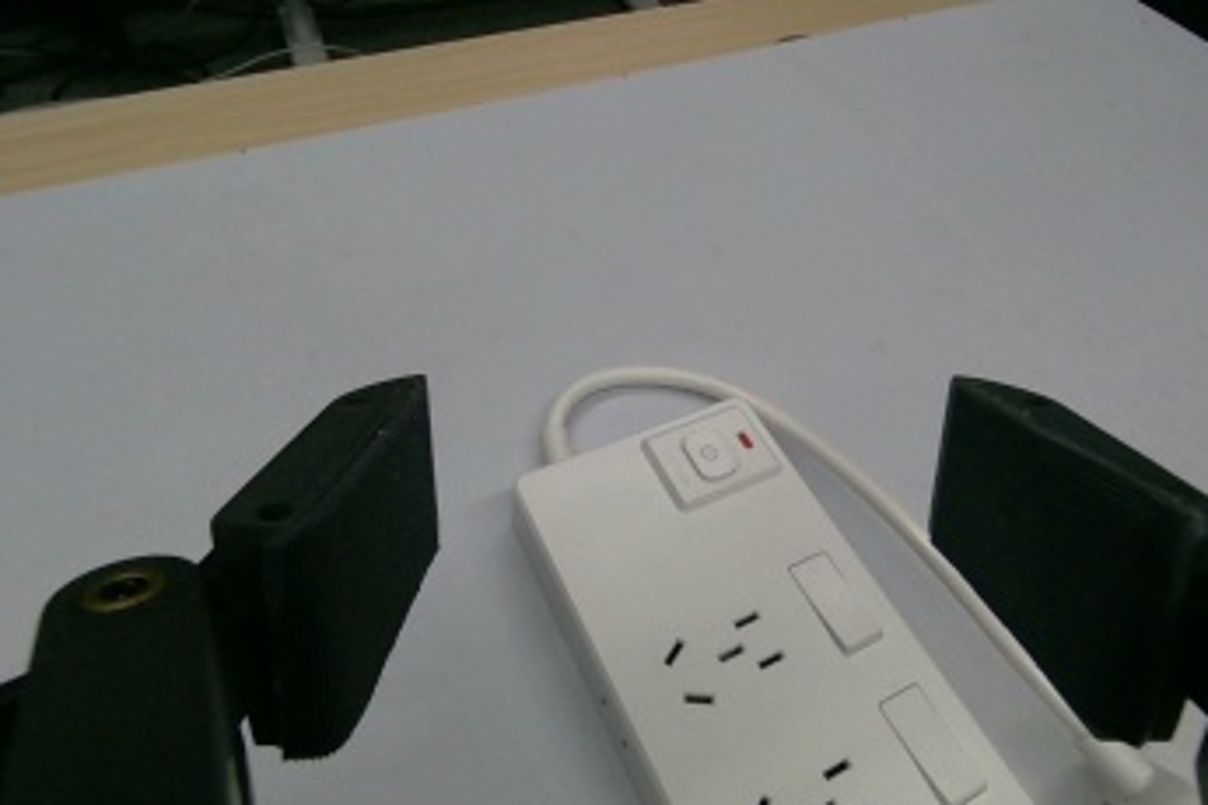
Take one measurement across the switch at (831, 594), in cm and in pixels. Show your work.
Real span ~ 2.8 cm
Endpoints: (809, 560), (865, 645)
Span in pixels = sqrt((865 - 809)**2 + (645 - 560)**2) = 102 px
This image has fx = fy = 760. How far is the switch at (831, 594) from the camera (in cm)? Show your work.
Depth = focal length * real span / span in pixels = 760 * 2.8 / 102 = 20.9 cm
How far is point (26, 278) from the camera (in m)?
0.30
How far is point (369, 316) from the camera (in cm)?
30.2
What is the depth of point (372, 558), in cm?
8.4
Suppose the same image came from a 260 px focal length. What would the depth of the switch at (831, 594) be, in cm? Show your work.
Depth = focal length * real span / span in pixels = 260 * 2.8 / 102 = 7.1 cm
